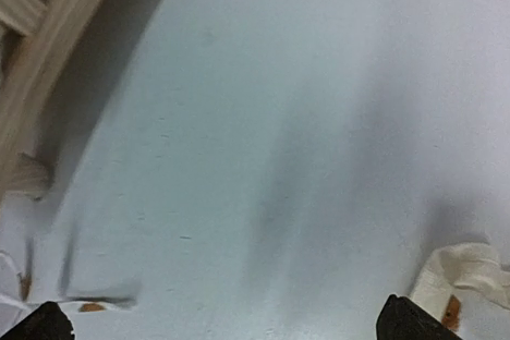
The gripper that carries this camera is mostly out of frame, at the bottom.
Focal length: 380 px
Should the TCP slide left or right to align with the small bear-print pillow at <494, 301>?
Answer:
My answer: right.
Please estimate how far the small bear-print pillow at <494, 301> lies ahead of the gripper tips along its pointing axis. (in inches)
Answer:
Roughly 2.1 inches.
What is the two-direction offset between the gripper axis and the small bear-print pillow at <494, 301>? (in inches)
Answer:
Move the gripper 6.6 inches to the right and 3.2 inches down.
